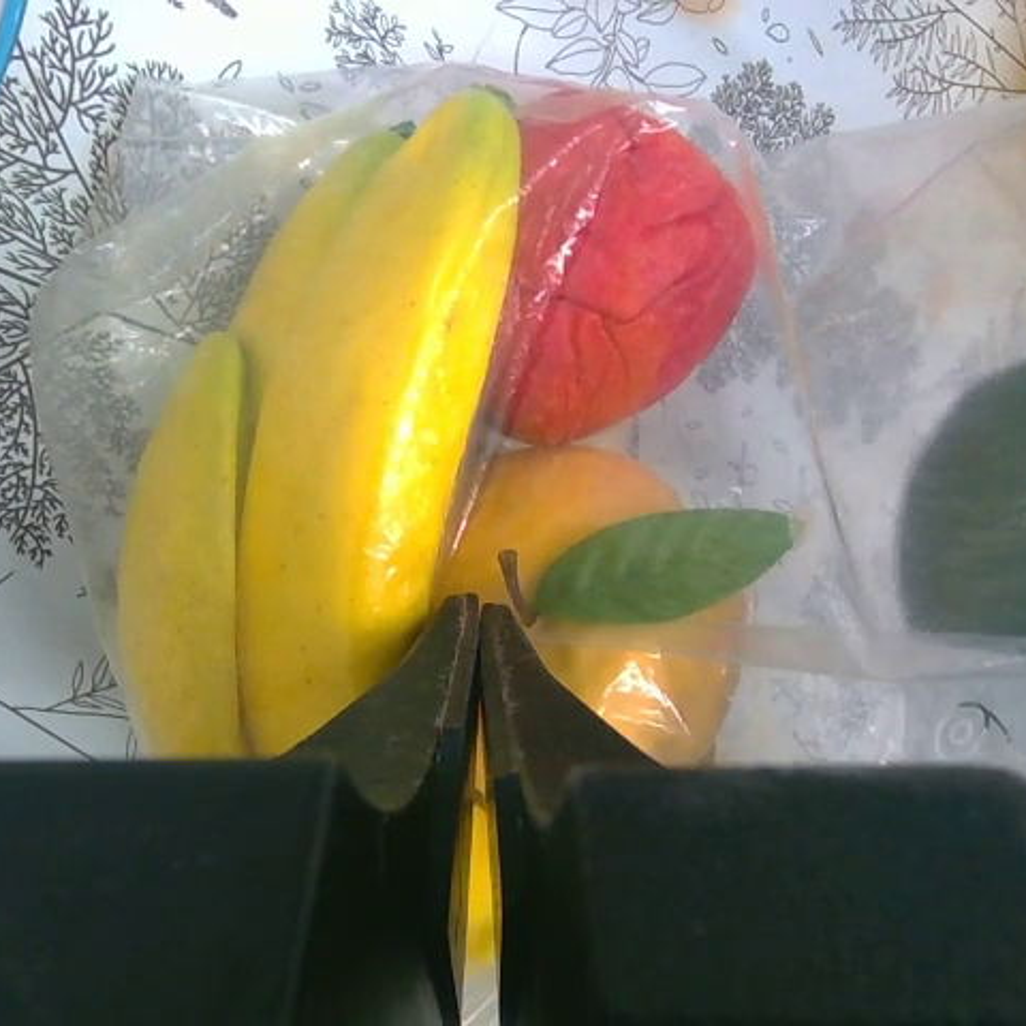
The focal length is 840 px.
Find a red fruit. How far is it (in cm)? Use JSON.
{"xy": [633, 268], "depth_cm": 14.8}
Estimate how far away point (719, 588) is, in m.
0.145
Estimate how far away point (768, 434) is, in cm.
26.2
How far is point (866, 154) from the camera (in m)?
0.256
